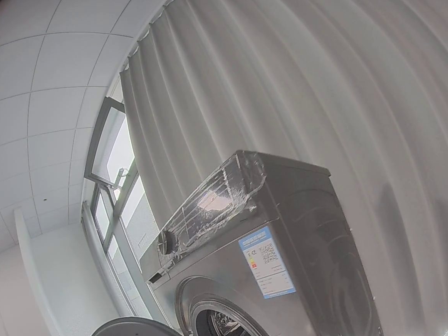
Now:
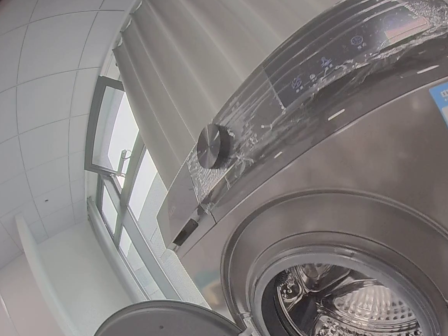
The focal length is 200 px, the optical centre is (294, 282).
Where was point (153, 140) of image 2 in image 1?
[145, 170]
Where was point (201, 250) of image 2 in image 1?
[164, 289]
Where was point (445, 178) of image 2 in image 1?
[250, 283]
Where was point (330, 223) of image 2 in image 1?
[216, 292]
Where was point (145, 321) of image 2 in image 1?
[127, 329]
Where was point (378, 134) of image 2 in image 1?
[223, 259]
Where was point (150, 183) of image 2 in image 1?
[138, 199]
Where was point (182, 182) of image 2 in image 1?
[153, 251]
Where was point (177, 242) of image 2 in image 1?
[151, 281]
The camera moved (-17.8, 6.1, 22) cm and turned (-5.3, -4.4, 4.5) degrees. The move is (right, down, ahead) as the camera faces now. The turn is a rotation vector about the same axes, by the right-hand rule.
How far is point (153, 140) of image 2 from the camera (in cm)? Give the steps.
Same point in image 1: (145, 170)
Lens distortion: too large to triangulate
Depth by eye: about 91.7 cm
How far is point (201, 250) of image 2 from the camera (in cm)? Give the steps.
Same point in image 1: (164, 289)
Lens distortion: too large to triangulate
Depth by eye: about 35.9 cm
